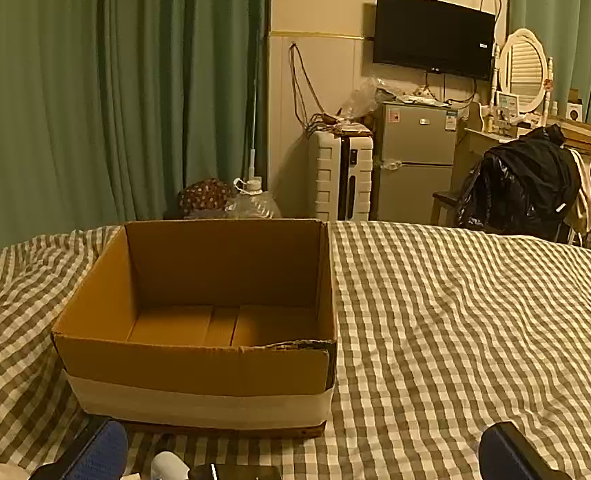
pixel of the open cardboard box - (202, 367)
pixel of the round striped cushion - not in this picture
pixel (449, 373) z distance from camera - 38 centimeters
pixel (198, 304) or pixel (446, 259) farther away - pixel (446, 259)
